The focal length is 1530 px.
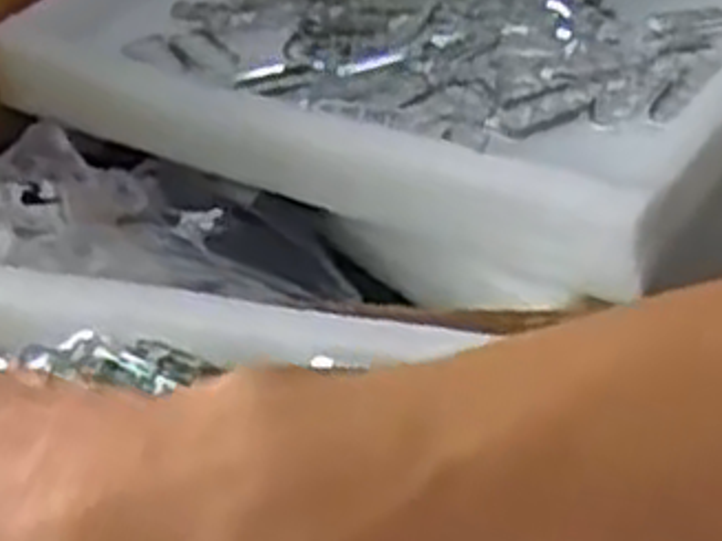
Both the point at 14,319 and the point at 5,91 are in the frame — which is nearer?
the point at 14,319

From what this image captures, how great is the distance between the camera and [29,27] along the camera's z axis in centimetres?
75.5

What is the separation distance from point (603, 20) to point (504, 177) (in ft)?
0.529

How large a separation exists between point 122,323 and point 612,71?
26.3 centimetres

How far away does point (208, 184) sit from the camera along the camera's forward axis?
717 millimetres

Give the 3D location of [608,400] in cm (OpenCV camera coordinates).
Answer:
(5.9, 3.1, 36.7)

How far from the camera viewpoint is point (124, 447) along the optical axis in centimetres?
36.3

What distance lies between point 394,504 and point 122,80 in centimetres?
40.3

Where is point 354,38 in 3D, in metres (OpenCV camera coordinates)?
(-0.003, -0.114, 0.746)

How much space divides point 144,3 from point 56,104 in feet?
0.294

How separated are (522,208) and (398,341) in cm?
8.2

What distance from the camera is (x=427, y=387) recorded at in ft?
1.217

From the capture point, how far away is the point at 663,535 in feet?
1.261

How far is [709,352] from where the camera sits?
370mm

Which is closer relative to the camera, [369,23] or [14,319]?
[14,319]

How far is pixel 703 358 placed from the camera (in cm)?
37.0

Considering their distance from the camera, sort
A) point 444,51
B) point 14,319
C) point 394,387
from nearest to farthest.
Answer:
point 394,387, point 14,319, point 444,51

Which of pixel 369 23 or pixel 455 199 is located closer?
pixel 455 199

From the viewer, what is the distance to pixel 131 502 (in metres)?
0.354

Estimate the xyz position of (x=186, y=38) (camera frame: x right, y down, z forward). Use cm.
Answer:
(-8.9, -11.8, 77.6)

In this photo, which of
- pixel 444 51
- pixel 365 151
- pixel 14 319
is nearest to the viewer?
pixel 14 319

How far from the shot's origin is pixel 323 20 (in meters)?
0.770

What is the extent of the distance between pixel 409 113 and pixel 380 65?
0.036 m
